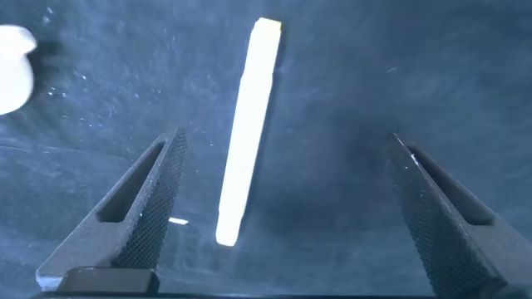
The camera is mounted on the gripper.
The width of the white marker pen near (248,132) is 18 millimetres.
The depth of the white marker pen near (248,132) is 170 millimetres.
